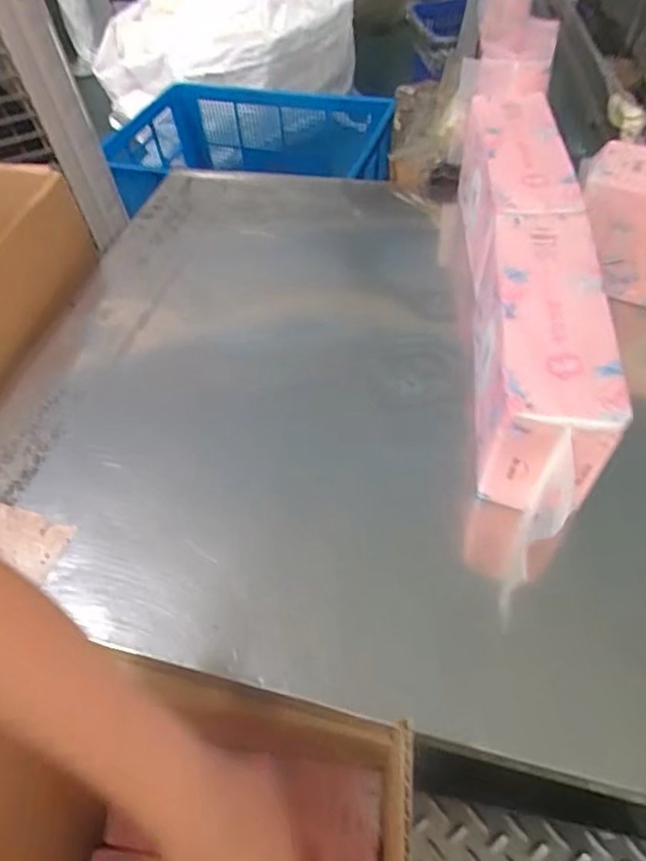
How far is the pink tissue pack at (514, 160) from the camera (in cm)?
63.1
